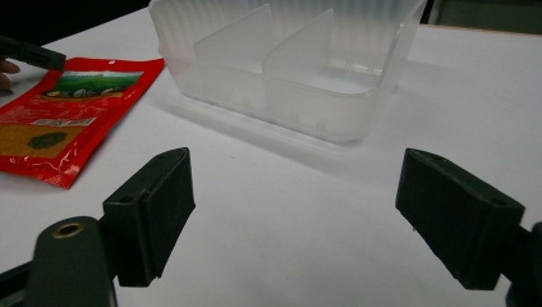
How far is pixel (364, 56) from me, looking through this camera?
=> 30.4 cm.
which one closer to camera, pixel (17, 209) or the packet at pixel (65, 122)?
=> Pixel (17, 209).
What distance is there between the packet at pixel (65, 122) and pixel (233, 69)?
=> 18.7 cm.
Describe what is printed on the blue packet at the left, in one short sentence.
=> The packet is red rather than blue, and it has a green picture printed near its top.
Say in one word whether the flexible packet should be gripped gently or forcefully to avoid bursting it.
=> Gently
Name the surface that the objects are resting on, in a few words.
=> A smooth white tabletop
